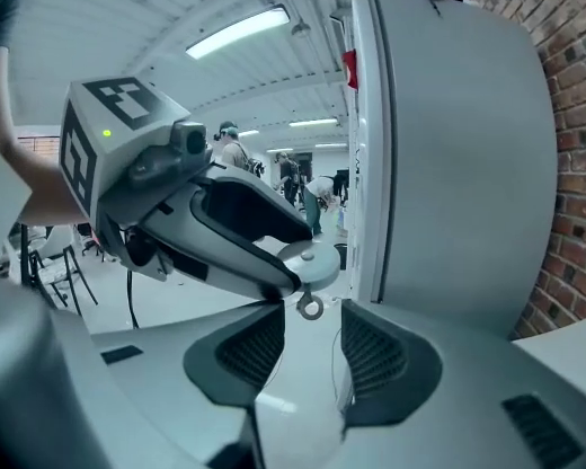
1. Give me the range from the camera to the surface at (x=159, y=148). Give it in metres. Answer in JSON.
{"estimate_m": 0.092}
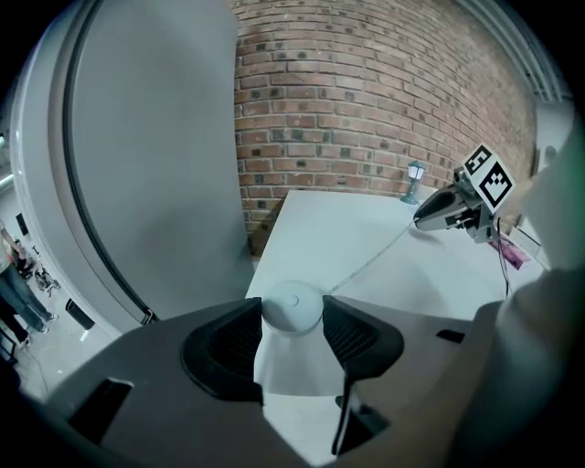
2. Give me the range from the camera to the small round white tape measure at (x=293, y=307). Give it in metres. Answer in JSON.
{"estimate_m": 0.097}
